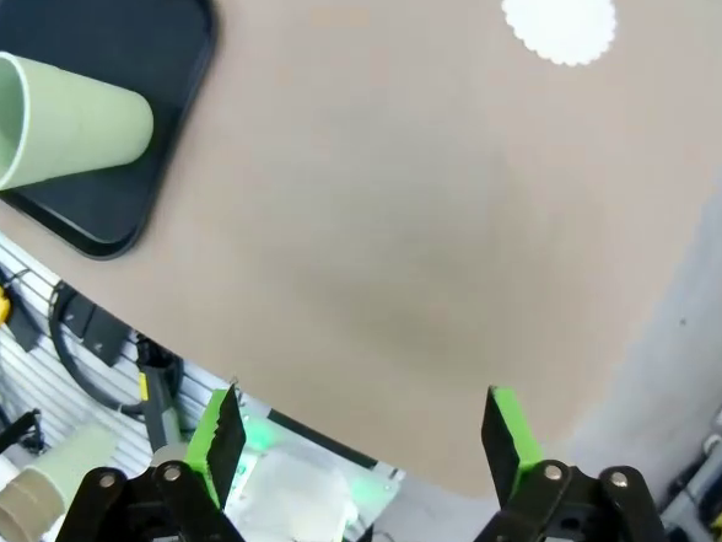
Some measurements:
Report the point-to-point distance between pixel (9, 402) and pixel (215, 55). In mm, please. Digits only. 747
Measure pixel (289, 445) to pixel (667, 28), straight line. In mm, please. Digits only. 625
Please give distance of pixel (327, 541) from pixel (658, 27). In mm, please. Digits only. 641
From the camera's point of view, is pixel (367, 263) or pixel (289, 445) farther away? pixel (289, 445)
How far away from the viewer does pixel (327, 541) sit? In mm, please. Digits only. 473
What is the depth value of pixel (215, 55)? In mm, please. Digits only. 324
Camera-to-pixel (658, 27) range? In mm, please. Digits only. 278
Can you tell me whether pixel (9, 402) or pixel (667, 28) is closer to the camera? pixel (667, 28)
